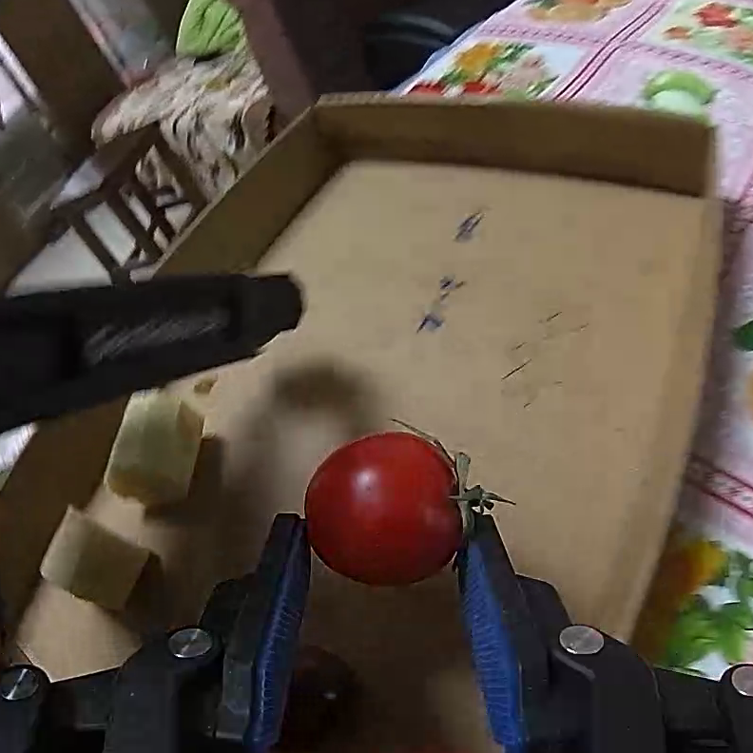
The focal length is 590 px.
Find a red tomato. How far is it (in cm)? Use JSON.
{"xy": [382, 517], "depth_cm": 10.8}
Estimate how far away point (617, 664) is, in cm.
6.9
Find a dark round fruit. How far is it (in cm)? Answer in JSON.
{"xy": [324, 685], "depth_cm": 13.0}
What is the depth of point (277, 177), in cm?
27.9
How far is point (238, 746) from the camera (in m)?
0.062
